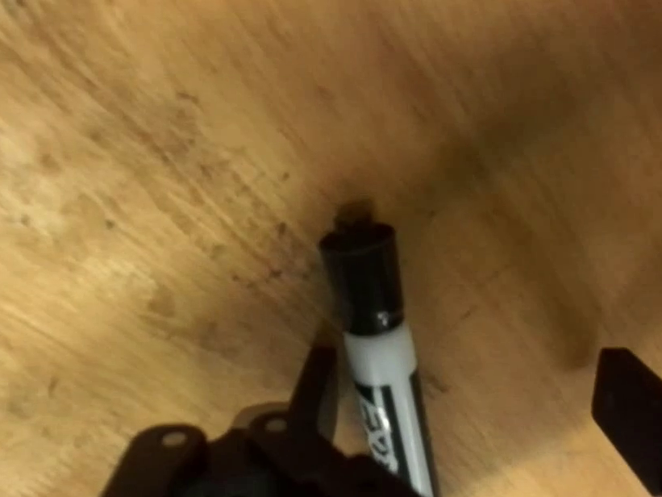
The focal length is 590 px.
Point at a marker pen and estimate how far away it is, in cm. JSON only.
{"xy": [358, 244], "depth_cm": 13.2}
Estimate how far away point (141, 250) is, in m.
0.142
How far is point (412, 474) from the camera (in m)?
0.155
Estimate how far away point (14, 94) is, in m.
0.125
